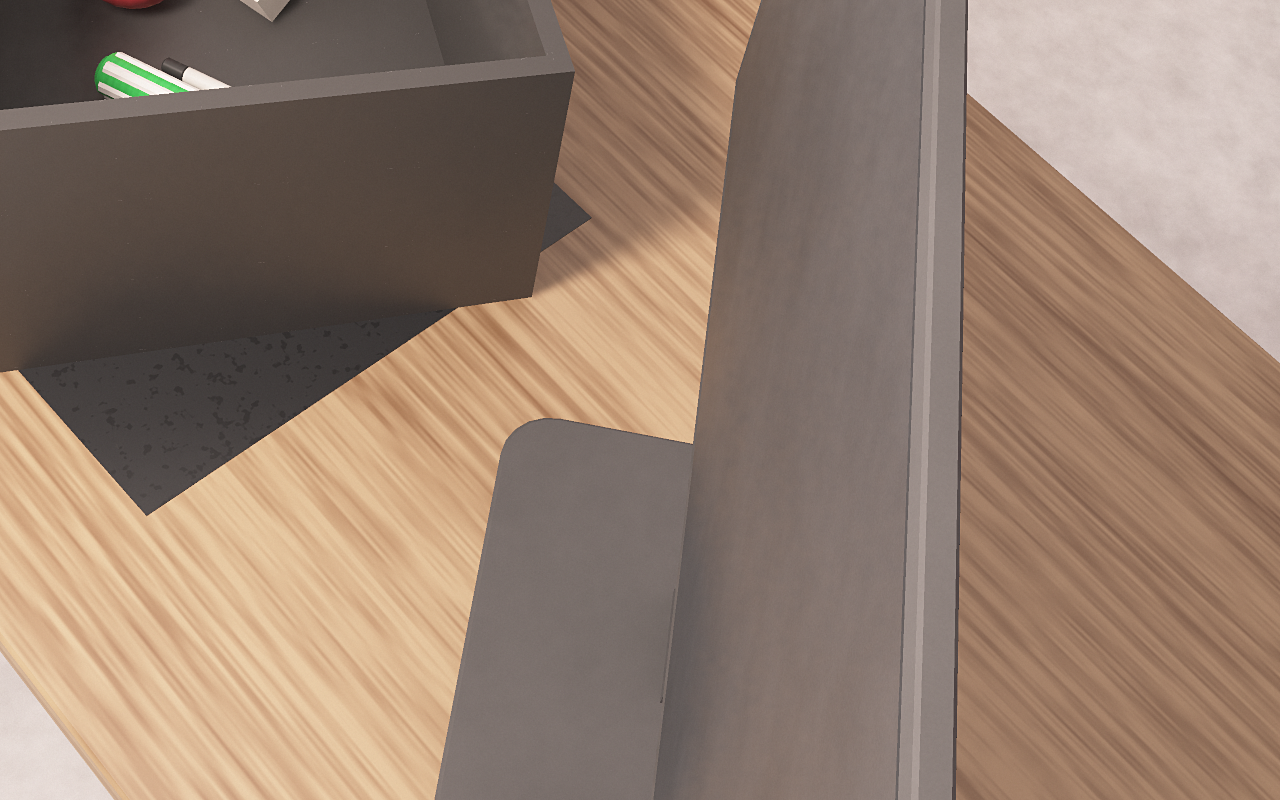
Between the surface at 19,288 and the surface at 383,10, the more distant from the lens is the surface at 383,10.
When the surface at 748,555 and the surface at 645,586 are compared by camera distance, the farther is the surface at 645,586.
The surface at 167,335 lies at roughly 79.2 cm from the camera.
